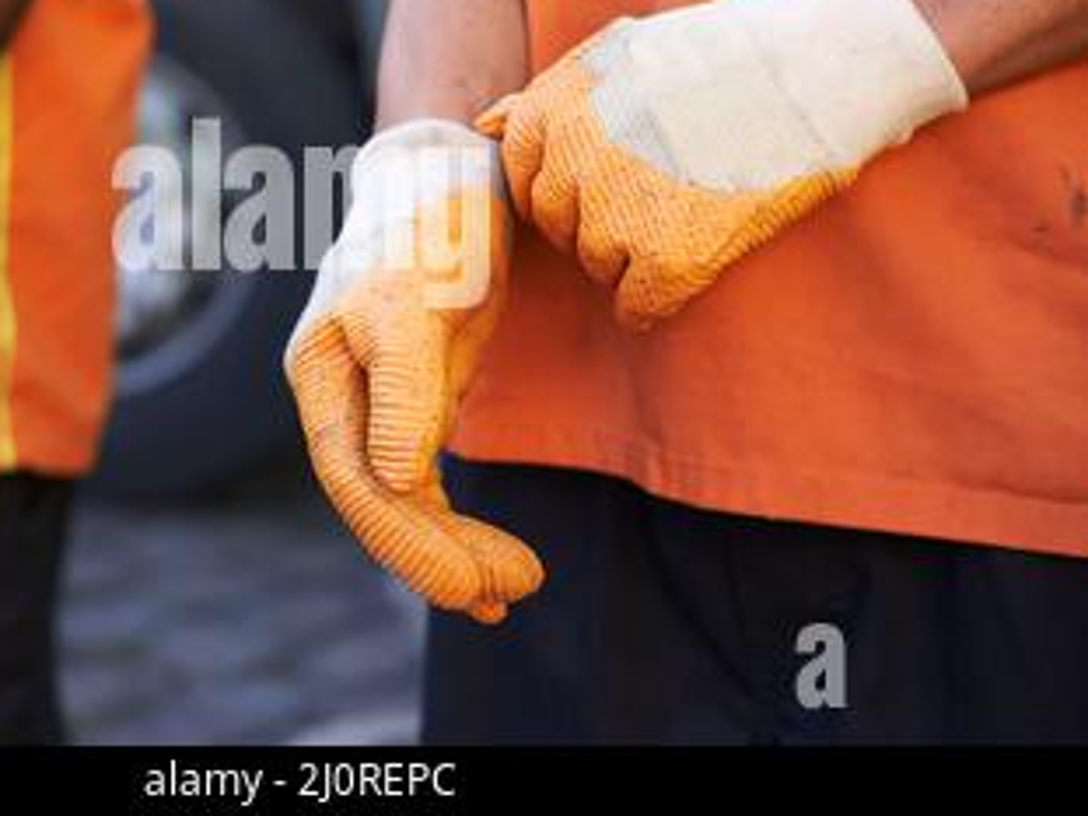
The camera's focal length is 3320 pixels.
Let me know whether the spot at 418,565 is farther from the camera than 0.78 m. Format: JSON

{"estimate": true}

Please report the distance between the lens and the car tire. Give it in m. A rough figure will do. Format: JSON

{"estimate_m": 3.4}

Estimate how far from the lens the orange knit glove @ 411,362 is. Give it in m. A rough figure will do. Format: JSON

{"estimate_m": 1.6}

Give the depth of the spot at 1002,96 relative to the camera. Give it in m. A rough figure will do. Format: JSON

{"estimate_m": 1.6}

